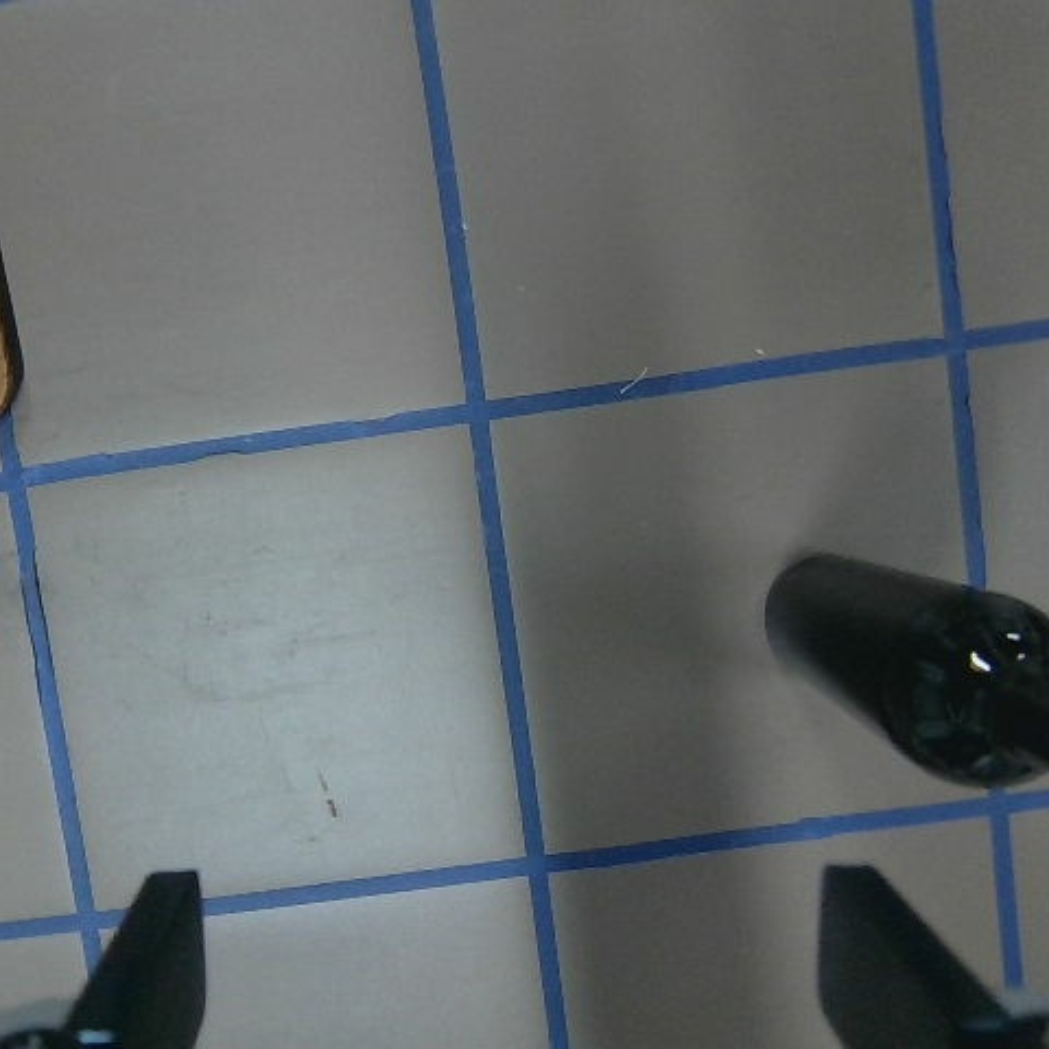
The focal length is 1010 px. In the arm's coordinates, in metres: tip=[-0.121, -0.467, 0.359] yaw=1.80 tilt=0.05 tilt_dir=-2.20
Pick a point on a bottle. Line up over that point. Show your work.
Bottle: at (960, 672)
Spot straight below the gripper: (473, 591)
Offset right in the picture: about 0.167 m
Offset up in the picture: about -0.007 m
Picture right, in the arm's axes = (cos(yaw), sin(yaw)) = (cos(1.80), sin(1.80)) = (-0.227, 0.974)
Picture up, in the arm's axes = (-sin(yaw), cos(yaw)) = (-0.974, -0.227)
Move = offset right * picture right + offset up * picture up = 0.167 * (-0.227, 0.974) + (-0.007) * (-0.974, -0.227) = (-0.031, 0.164) m
Goal = tip + move = (-0.121, -0.467) + (-0.031, 0.164) = (-0.152, -0.303) m
Distance to move = sqrt((-0.031)^2 + 0.164^2) = 0.167 m
Lined up before the move (within 0.02 m)? 0.167 >= 0.02, so no
